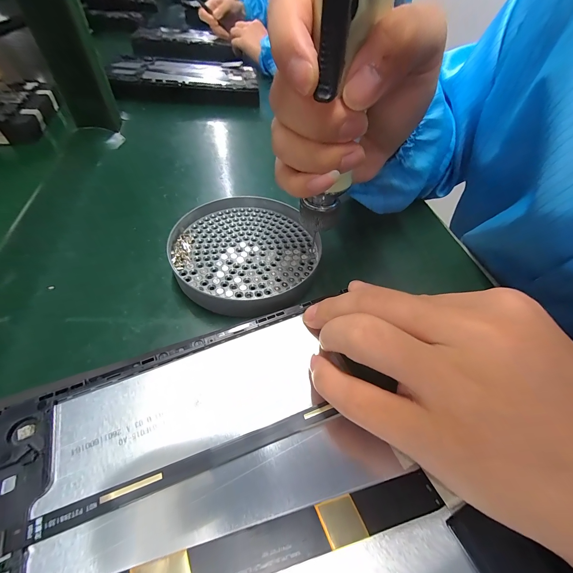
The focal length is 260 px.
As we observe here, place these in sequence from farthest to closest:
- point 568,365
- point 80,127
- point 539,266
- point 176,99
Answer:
1. point 176,99
2. point 80,127
3. point 539,266
4. point 568,365

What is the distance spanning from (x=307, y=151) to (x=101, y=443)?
0.159 m

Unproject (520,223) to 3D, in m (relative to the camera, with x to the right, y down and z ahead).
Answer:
(0.157, -0.042, 0.174)

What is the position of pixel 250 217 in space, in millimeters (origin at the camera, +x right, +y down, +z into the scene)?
(-32, -61, 232)

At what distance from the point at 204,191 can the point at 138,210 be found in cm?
6.7

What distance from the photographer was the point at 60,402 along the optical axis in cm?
11.3

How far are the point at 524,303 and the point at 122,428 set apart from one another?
0.170 metres

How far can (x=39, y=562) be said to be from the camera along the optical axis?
0.085 m

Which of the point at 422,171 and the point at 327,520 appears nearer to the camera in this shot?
the point at 327,520

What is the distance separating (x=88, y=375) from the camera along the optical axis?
124 millimetres

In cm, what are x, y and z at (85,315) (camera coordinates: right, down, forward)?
(-13.2, 1.9, 17.0)

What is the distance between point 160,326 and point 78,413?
0.211 feet

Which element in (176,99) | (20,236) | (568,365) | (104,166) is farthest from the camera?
(176,99)

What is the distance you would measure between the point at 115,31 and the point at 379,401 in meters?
1.092

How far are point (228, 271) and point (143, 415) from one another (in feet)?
0.340

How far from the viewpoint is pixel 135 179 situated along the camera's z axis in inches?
10.63

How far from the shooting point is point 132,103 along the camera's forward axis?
38.3 centimetres

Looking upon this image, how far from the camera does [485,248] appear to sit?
0.222m

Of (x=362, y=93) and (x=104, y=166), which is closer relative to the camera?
(x=362, y=93)

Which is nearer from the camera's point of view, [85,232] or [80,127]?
[85,232]

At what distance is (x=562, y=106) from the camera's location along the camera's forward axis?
0.483ft

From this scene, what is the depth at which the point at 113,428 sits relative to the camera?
11.1 centimetres

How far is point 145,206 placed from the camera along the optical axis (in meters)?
0.245
